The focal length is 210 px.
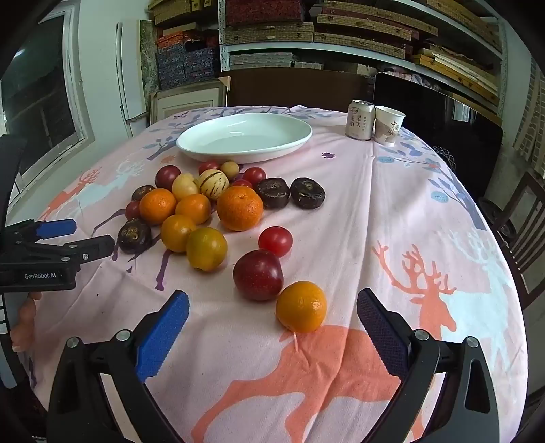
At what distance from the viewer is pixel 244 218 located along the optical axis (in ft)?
0.65

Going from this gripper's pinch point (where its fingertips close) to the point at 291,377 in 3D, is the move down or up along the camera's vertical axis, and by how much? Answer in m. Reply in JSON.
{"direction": "down", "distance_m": 0.061}

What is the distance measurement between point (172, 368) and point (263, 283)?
96mm

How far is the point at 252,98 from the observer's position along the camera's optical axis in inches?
42.78

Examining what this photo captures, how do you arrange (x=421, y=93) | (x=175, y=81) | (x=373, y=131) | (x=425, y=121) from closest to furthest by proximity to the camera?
(x=373, y=131) < (x=421, y=93) < (x=425, y=121) < (x=175, y=81)

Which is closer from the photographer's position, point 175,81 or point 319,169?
point 319,169

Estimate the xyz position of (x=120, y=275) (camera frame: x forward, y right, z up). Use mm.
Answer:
(173, -160, -45)

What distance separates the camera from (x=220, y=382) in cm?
11.2

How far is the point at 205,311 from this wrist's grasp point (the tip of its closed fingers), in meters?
0.07

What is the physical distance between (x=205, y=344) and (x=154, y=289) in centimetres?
7.5

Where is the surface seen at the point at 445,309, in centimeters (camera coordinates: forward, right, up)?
(14.0, 16.4, -7.3)

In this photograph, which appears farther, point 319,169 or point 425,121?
point 425,121

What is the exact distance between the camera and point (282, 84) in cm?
100.1

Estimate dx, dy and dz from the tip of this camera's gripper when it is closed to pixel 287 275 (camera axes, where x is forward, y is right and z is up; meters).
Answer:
(0.050, 0.011, 0.000)

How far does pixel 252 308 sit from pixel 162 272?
0.10 meters

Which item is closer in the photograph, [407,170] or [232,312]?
[232,312]

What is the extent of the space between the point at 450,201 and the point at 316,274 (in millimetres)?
271

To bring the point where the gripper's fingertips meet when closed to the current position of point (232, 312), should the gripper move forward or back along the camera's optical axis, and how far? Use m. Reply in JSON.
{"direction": "forward", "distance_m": 0.024}

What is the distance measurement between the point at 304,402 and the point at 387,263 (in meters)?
0.14

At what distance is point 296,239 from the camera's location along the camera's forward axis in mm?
210

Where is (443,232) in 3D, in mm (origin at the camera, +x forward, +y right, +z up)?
(210, 223, 0)

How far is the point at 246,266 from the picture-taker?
149 millimetres

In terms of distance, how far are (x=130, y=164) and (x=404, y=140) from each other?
0.65 metres

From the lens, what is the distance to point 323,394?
10.6 cm

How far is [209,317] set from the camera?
149mm

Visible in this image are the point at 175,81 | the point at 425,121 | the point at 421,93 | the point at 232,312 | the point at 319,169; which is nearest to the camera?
the point at 232,312

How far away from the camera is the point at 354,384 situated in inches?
4.27
